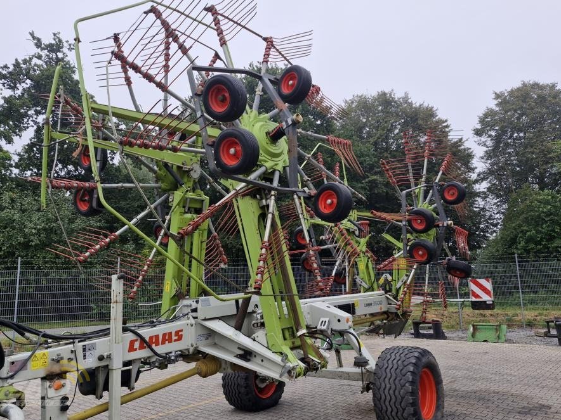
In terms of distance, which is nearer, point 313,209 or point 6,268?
point 313,209

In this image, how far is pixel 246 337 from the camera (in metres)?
4.67

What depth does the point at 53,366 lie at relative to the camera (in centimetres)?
328

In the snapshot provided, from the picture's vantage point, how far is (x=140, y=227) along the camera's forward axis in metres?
15.2

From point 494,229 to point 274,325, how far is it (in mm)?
31417

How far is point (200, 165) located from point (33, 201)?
1490cm

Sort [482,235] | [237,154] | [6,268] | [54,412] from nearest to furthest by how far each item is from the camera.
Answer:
1. [54,412]
2. [237,154]
3. [6,268]
4. [482,235]

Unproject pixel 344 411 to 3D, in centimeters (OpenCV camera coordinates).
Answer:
(82, 258, 608)

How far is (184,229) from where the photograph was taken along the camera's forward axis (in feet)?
17.1

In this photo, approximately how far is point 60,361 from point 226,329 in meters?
1.63

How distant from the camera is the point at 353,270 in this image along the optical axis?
983 cm

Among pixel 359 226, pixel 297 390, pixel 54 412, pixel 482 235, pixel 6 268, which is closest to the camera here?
pixel 54 412

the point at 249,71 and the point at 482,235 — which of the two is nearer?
the point at 249,71

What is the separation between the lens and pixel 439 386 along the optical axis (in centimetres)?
524

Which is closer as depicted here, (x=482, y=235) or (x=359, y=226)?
(x=359, y=226)

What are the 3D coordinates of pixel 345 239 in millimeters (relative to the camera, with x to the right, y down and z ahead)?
(1066, 479, 7808)

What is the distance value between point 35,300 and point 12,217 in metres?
7.12

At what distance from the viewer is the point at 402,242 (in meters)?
10.3

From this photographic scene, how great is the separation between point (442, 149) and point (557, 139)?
90.5ft

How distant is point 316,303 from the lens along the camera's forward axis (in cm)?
548

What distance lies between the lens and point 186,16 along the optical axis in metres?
4.94

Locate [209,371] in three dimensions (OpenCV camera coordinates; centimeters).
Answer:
(-69, 159, 464)

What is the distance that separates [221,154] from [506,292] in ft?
43.9
